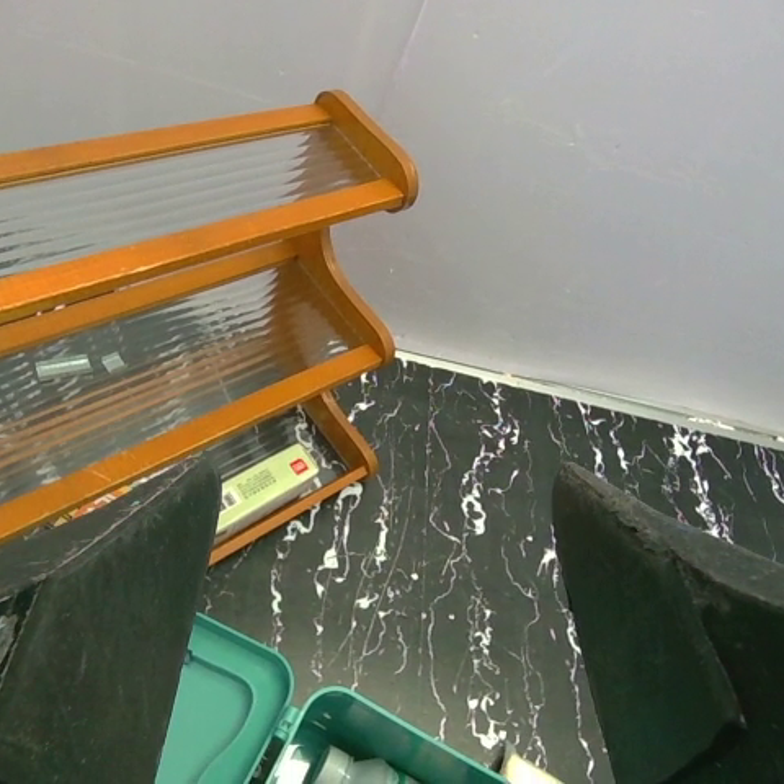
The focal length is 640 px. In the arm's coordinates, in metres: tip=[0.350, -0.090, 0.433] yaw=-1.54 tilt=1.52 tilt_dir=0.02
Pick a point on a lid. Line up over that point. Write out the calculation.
Lid: pixel (236, 681)
Where the gripper would land: (222, 726)
Gap right in the picture ≈ 0.004 m
Gap up in the picture ≈ 0.026 m
Picture right, in the arm's axes = (cos(yaw), sin(yaw)) = (cos(-1.54), sin(-1.54)) = (0.031, -1.000)
Picture up, in the arm's axes = (-sin(yaw), cos(yaw)) = (1.000, 0.031)
Move = gap right × picture right + gap up × picture up = 0.004 × (0.031, -1.000) + 0.026 × (1.000, 0.031) = (0.026, -0.003) m
New position = tip + move = (0.350, -0.090) + (0.026, -0.003) = (0.376, -0.093) m
Distance to move = √(0.026² + (-0.003)²) = 0.026 m
Lined up already (within 0.02 m)? 0.026 ≥ 0.02, so no
